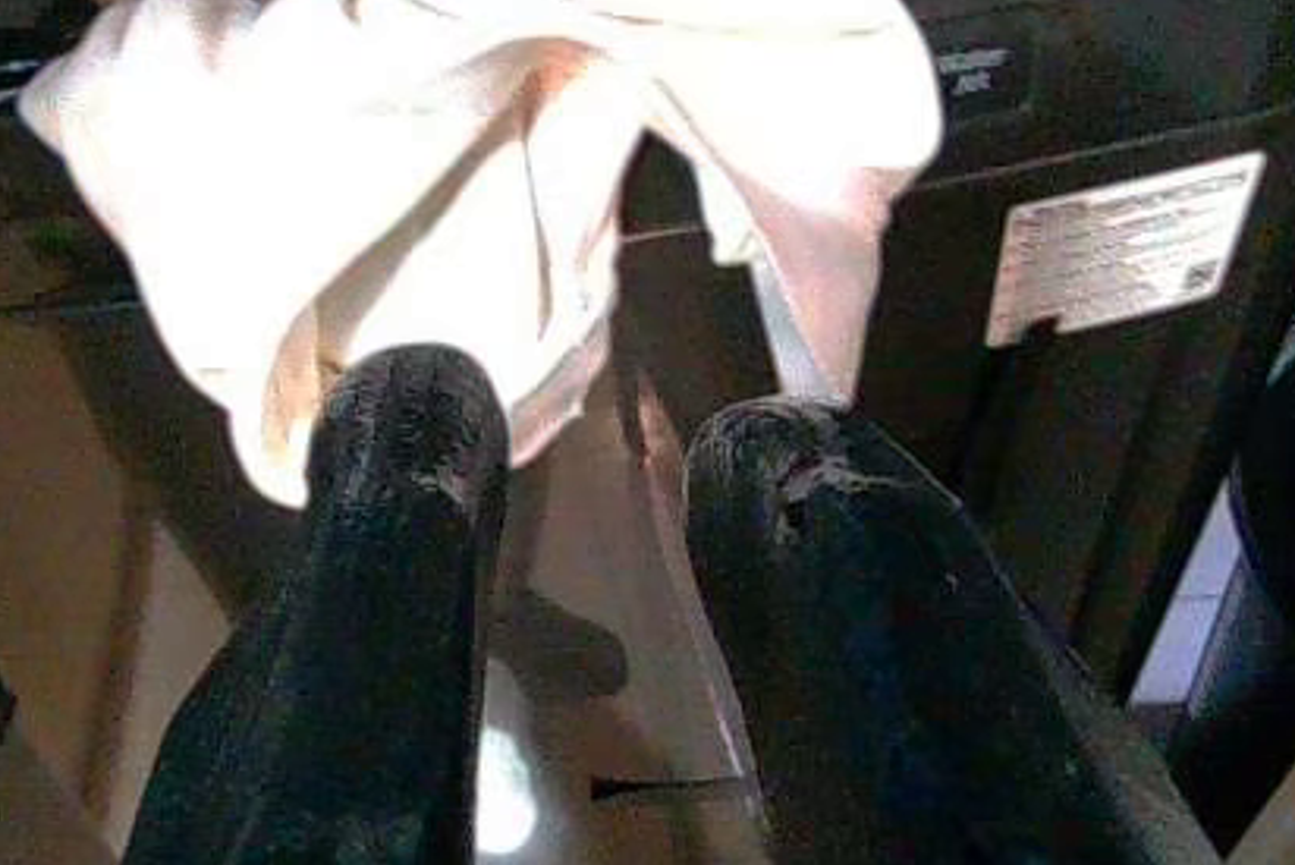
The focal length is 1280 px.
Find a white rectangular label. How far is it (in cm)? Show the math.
Location: (1123, 250)
Edges: (994, 281), (1242, 225)
Span in pixels = √((1242 − 994)² + (281 − 225)²) = 254 px
Real span ≈ 6.1 cm
Distance = focal length × real span / span in pixels = 1280 × 6.1 / 254 = 30.7 cm
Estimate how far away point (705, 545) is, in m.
0.10
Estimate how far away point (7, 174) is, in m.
0.28
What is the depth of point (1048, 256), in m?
0.30
